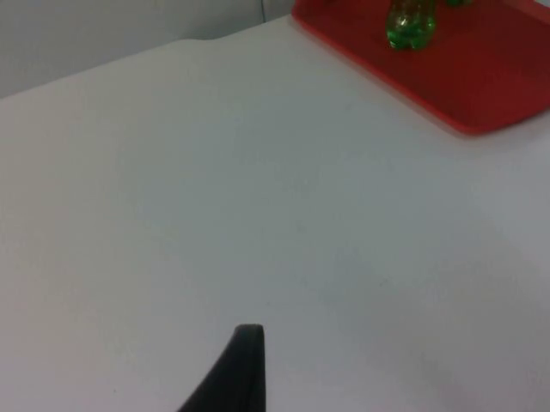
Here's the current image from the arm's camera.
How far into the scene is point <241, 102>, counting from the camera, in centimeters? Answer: The depth is 63.9 centimeters.
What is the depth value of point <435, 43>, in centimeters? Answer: Estimated at 68.0 centimeters.
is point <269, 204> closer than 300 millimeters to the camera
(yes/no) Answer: No.
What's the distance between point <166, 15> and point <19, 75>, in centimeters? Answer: About 20.3 centimeters, straight-line.
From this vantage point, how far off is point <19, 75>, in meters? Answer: The depth is 0.672 meters.
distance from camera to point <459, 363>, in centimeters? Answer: Approximately 40.5 centimeters.
